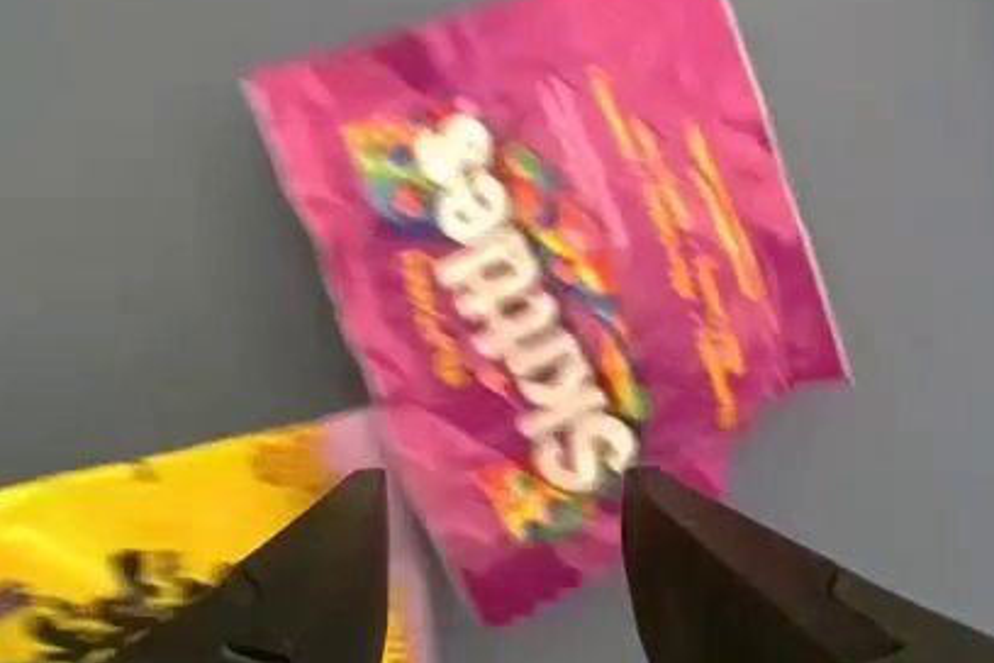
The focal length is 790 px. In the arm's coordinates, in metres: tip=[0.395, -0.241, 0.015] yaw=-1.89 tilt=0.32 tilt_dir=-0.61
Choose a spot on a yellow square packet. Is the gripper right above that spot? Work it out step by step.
Yellow square packet: pixel (110, 564)
Spot straight below the gripper: (501, 490)
Gap right in the image ≈ -0.055 m
Gap up in the image ≈ -0.009 m
Image right, in the arm's axes = (cos(yaw), sin(yaw)) = (cos(-1.89), sin(-1.89)) = (-0.314, -0.949)
Image up, in the arm's axes = (-sin(yaw), cos(yaw)) = (0.949, -0.314)
Move = gap right × image right + gap up × image up = -0.055 × (-0.314, -0.949) + (-0.009) × (0.949, -0.314) = (0.009, 0.055) m
New position = tip + move = (0.395, -0.241) + (0.009, 0.055) = (0.404, -0.186) m
Length of the move = √(0.009² + 0.055²) = 0.056 m
Lined up (within 0.02 m)? 0.056 ≥ 0.02, so no
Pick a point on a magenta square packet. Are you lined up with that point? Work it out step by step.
Magenta square packet: pixel (561, 291)
Spot straight below the gripper: (501, 490)
Gap right in the image ≈ 0.008 m
Gap up in the image ≈ 0.029 m
Image right, in the arm's axes = (cos(yaw), sin(yaw)) = (cos(-1.89), sin(-1.89)) = (-0.314, -0.949)
Image up, in the arm's axes = (-sin(yaw), cos(yaw)) = (0.949, -0.314)
Move = gap right × image right + gap up × image up = 0.008 × (-0.314, -0.949) + 0.029 × (0.949, -0.314) = (0.025, -0.017) m
New position = tip + move = (0.395, -0.241) + (0.025, -0.017) = (0.420, -0.258) m
Length of the move = √(0.025² + (-0.017)²) = 0.030 m
Lined up (within 0.02 m)? 0.030 ≥ 0.02, so no
